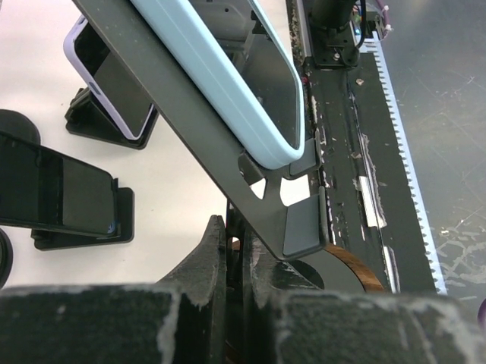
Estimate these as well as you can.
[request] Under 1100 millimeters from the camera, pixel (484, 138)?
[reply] Yep
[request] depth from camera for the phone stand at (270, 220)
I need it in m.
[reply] 0.095 meters
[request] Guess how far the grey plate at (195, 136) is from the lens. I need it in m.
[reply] 0.080 meters
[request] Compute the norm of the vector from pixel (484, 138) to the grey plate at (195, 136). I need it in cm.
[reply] 53.6 centimeters
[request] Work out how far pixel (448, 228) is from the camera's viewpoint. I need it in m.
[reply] 0.416 meters
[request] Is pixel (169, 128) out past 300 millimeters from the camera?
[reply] Yep
